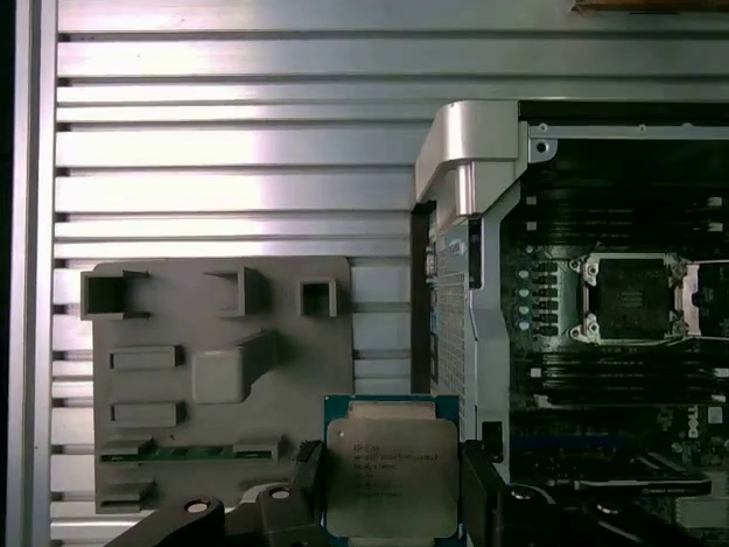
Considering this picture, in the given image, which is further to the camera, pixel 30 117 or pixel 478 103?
pixel 30 117

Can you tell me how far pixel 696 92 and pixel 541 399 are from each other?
30.3cm

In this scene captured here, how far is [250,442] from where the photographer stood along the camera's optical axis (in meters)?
0.372

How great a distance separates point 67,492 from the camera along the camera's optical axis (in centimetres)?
38.8

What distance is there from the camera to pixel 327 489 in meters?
0.148

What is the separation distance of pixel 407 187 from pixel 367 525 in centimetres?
29.8

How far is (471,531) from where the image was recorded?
0.129 metres

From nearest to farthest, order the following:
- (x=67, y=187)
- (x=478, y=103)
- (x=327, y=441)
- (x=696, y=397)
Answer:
(x=327, y=441) → (x=478, y=103) → (x=696, y=397) → (x=67, y=187)

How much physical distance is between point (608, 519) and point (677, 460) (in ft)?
1.141

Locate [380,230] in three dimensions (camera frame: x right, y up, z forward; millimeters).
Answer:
(14, 37, 397)

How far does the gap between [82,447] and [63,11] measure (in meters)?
0.382

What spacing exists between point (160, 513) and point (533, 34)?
1.469 feet

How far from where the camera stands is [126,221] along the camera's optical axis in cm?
39.8

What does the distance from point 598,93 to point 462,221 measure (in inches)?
10.00

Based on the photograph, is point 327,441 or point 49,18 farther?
point 49,18

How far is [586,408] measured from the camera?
1.217 feet

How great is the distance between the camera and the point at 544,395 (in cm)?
36.9

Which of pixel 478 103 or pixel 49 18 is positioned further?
pixel 49 18

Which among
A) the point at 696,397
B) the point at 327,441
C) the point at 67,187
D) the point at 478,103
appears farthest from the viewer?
the point at 67,187

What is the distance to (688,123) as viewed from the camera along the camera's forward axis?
0.230 metres

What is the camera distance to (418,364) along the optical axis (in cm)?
37.6

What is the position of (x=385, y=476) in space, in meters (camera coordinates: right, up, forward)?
(0.007, -0.065, 0.148)

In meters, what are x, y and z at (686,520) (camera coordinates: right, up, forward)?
(0.258, -0.198, 0.365)
